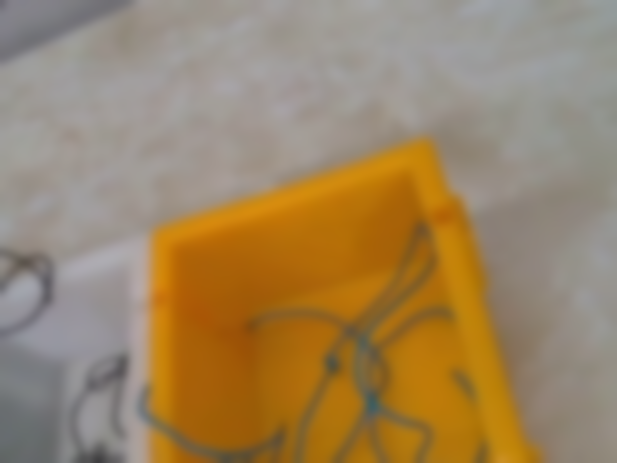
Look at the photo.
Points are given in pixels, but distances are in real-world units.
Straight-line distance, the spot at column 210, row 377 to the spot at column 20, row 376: thirteen centimetres.
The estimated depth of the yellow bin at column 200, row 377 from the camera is twenty-five centimetres.
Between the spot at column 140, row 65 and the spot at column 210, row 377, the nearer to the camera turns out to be the spot at column 210, row 377.
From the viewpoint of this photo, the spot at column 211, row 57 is forty-three centimetres away.
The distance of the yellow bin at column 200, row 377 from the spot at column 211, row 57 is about twenty-five centimetres.
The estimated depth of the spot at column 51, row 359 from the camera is thirty-four centimetres.
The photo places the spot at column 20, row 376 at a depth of thirty-two centimetres.
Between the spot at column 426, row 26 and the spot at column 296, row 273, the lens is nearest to the spot at column 296, row 273.
